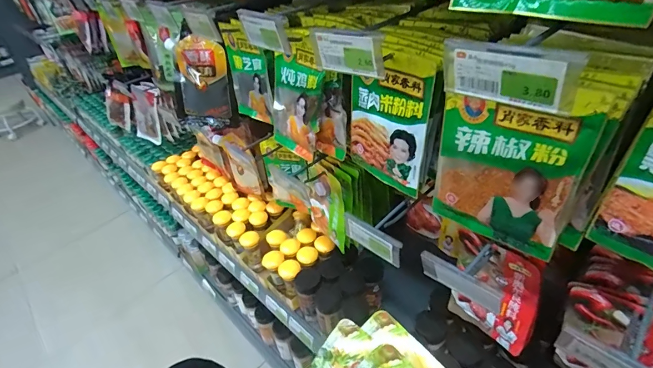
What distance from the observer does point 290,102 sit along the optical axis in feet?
1.83

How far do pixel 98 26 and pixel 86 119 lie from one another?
1.745 ft

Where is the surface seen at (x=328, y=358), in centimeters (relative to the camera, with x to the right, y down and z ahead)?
(0.2, 11.5, 23.7)

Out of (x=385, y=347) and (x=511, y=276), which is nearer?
(x=385, y=347)

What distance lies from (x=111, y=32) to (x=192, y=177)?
0.49m

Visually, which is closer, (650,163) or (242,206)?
(650,163)

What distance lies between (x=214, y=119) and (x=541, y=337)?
2.403 feet

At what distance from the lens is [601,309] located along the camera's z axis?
16.37 inches

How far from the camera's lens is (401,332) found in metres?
0.23

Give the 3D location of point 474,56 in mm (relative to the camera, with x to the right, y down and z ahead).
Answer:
(114, -99, 277)

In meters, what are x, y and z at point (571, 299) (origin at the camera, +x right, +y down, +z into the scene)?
(0.298, 0.140, 0.436)

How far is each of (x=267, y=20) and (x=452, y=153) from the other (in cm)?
27.5

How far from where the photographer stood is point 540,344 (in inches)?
22.93

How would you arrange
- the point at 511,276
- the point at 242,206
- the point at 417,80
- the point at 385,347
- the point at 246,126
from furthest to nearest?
the point at 242,206
the point at 246,126
the point at 511,276
the point at 417,80
the point at 385,347

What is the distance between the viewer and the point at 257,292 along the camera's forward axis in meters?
0.88

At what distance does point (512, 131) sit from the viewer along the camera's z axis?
354 mm

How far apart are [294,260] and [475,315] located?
1.260ft

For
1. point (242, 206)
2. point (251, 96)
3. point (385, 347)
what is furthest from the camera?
point (242, 206)

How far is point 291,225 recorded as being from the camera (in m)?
0.95

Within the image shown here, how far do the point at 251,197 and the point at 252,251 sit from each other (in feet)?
0.54

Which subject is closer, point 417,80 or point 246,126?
point 417,80

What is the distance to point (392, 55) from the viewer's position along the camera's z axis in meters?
0.42

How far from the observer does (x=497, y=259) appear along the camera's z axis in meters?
0.49
